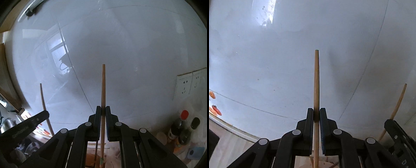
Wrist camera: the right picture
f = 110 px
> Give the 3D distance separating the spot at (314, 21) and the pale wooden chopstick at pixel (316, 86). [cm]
My estimate is 8.8 centimeters.
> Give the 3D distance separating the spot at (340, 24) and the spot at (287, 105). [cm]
My estimate is 17.6 centimeters.
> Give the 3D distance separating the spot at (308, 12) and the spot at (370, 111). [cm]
My estimate is 22.2 centimeters.
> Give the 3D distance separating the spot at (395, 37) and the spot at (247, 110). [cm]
My estimate is 36.6 centimeters.
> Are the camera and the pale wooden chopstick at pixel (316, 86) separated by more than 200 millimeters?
No
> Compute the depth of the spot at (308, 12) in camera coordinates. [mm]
Estimated at 122 millimeters.
